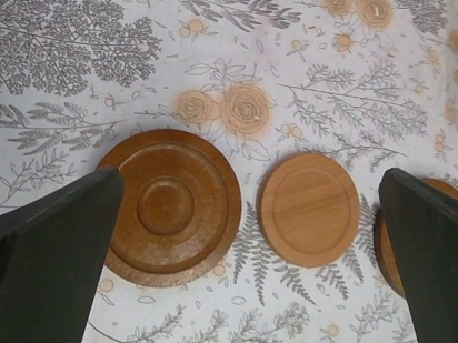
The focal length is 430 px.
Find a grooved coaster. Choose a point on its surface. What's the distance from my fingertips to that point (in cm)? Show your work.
Where the fingertips would meet: at (249, 177), depth ≈ 14.9 cm
Grooved coaster: at (180, 211), depth ≈ 30.7 cm
Ahead = object depth - fingertip depth = 30.7 - 14.9 = 15.8 cm
Right of the fingertips ≈ -5.3 cm
Down from the fingertips ≈ 4.4 cm
Total distance = √(ahead² + right² + down²) = √(15.8² + (-5.3)² + 4.4²) = 17.2 cm
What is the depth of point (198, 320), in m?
0.303
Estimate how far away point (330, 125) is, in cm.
37.3
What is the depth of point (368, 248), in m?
0.363
